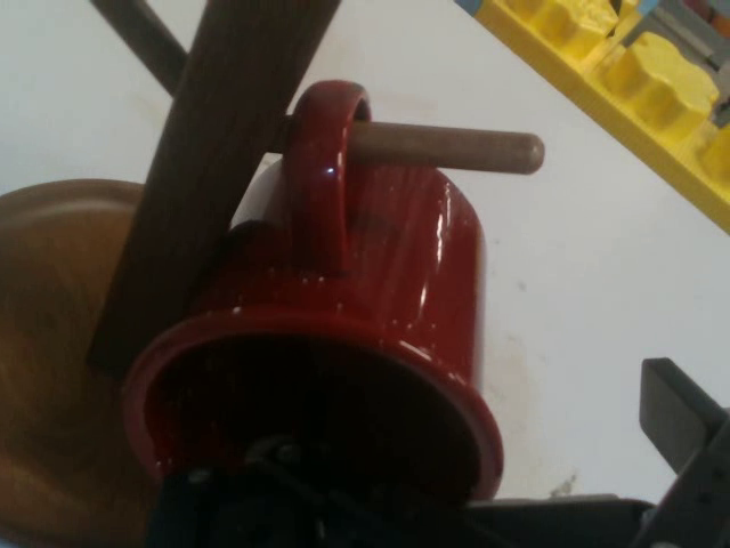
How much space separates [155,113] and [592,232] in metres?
0.282

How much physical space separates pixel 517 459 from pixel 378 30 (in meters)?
0.315

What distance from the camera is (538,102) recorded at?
530mm

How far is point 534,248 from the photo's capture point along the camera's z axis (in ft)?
1.378

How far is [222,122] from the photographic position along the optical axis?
0.513 ft

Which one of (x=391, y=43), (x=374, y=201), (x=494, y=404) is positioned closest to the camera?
(x=374, y=201)

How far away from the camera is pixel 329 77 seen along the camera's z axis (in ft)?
1.410

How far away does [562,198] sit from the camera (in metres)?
0.467

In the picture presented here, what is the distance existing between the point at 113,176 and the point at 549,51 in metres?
0.771

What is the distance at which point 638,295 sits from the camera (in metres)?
0.439

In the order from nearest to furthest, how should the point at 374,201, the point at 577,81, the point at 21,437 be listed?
the point at 374,201
the point at 21,437
the point at 577,81

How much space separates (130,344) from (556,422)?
214 millimetres

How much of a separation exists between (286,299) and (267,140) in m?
0.038

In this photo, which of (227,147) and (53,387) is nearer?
(227,147)

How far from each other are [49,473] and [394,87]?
323 millimetres

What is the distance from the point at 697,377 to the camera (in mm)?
415

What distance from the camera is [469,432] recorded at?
0.561ft

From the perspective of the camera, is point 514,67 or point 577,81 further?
point 577,81

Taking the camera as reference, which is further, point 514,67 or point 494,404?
point 514,67

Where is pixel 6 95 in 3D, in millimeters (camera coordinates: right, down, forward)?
(-161, -80, 311)

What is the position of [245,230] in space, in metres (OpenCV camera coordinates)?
(-0.033, -0.012, 0.190)

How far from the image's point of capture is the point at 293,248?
16.4cm

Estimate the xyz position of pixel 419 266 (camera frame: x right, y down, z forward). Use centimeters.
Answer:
(1.4, -0.2, 17.7)
